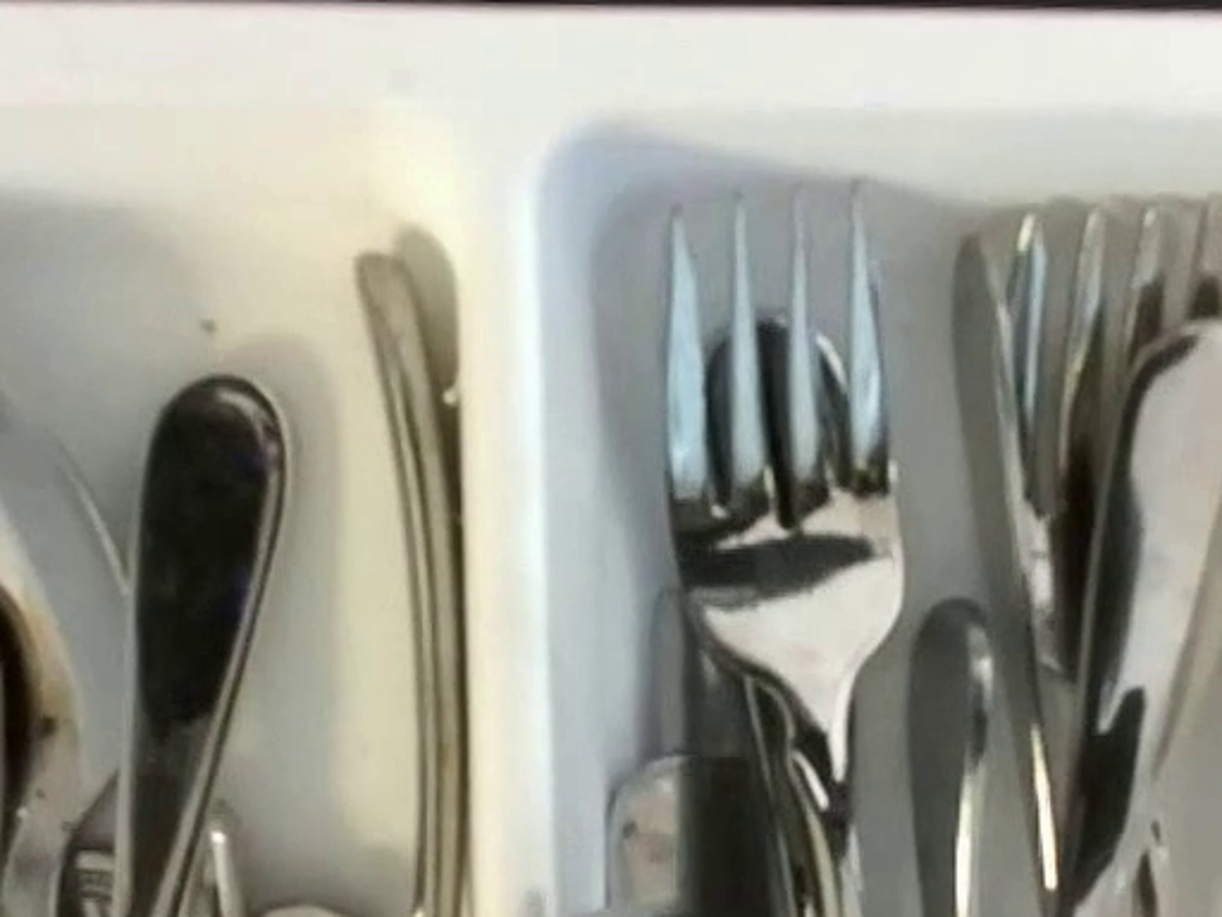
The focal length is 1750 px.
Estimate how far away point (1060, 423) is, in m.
0.195
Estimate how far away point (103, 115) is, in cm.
15.7
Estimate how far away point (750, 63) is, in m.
0.154
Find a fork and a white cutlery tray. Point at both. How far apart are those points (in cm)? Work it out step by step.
Fork: at (779, 457), depth ≈ 19.2 cm
White cutlery tray: at (91, 177), depth ≈ 17.3 cm
Gap across the image ≈ 7.3 cm
Depth gap = 19.2 − 17.3 = 1.9 cm
Total distance = √(gap across the image² + depth gap²) = √(7.3² + 1.9²) = 7.5 cm
